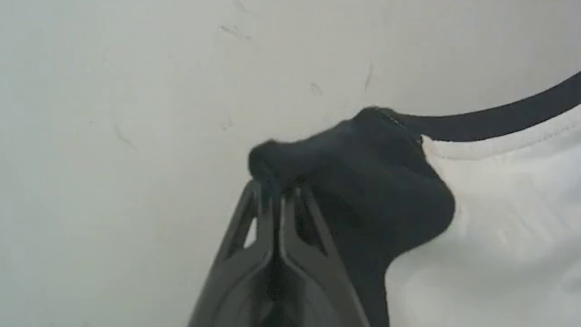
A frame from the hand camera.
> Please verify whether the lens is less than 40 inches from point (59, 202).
Yes.
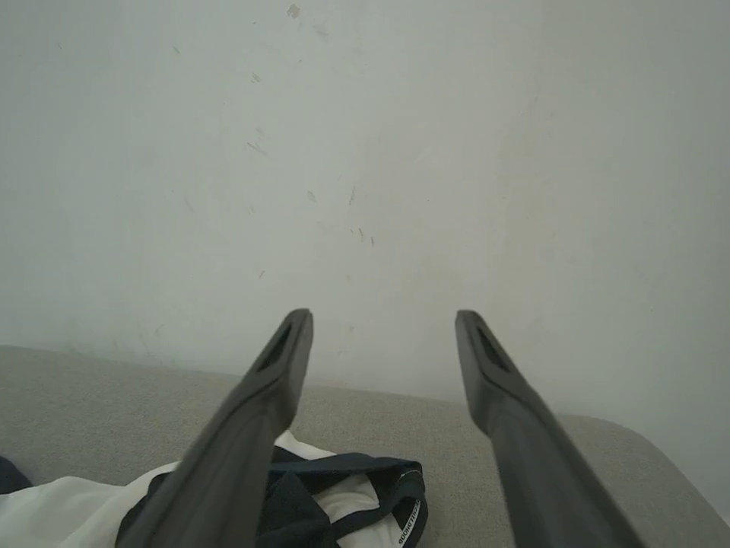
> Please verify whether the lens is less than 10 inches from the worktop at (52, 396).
No.
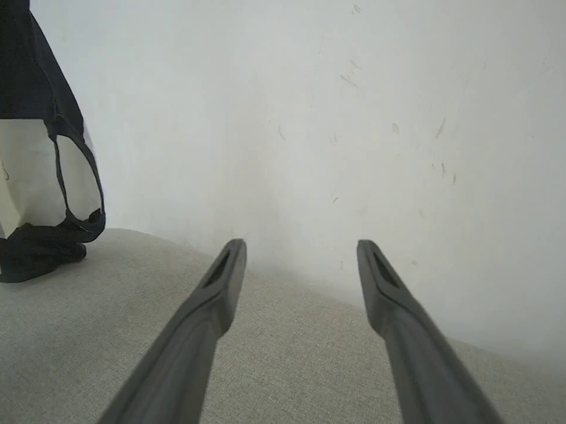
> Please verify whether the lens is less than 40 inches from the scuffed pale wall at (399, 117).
Yes.
